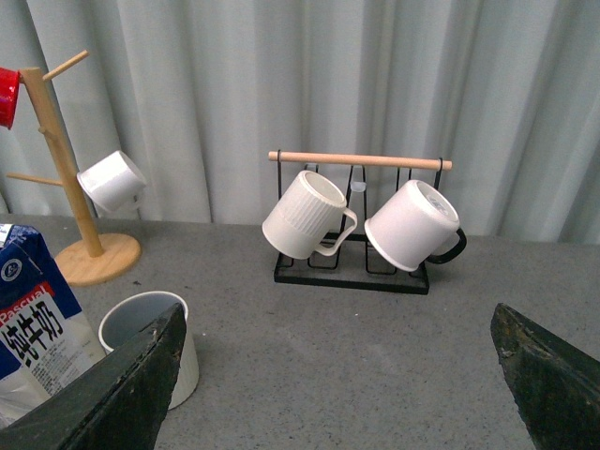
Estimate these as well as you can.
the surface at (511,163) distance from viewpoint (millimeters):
611
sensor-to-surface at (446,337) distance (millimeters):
465
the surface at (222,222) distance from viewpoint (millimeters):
718
